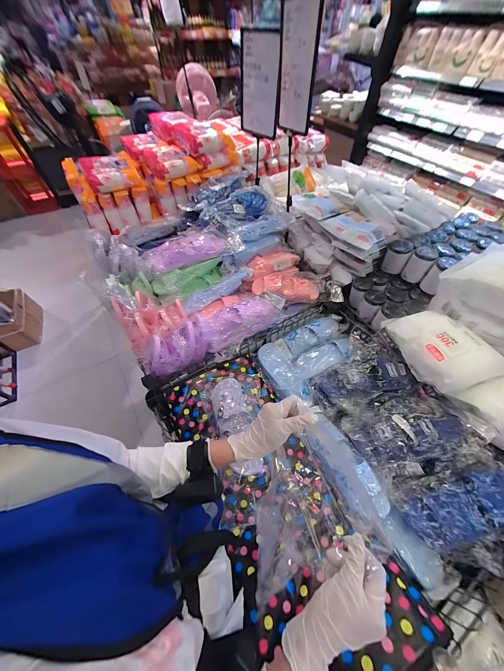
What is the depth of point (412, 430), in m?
0.64
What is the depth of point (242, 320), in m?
0.84
